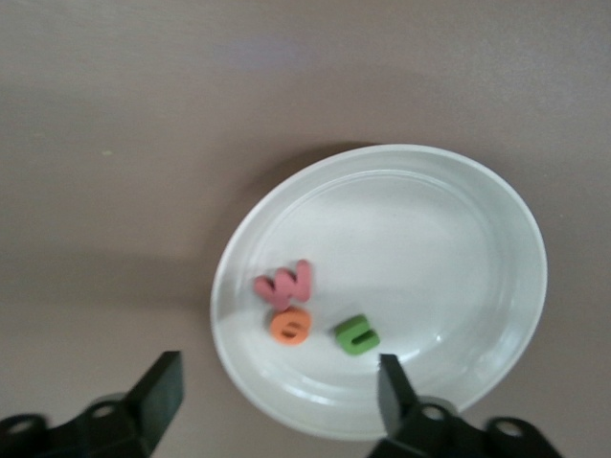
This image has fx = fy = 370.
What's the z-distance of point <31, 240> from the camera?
21.2 centimeters.
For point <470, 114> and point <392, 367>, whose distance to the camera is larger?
That's point <470, 114>.
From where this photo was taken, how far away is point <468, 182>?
The depth is 20.1 centimeters.
